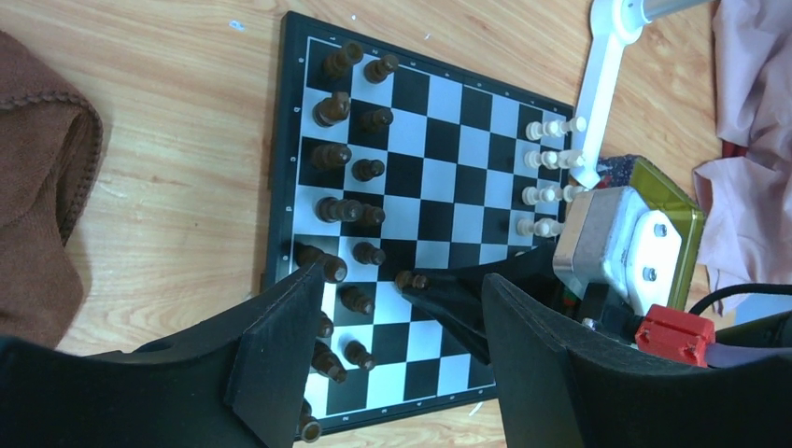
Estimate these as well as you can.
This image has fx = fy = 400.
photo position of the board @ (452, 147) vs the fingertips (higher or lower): higher
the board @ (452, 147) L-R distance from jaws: 3.7 cm right
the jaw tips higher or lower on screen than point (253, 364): higher
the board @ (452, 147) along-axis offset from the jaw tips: 17.4 cm
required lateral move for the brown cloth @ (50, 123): left
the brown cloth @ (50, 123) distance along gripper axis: 6.9 cm
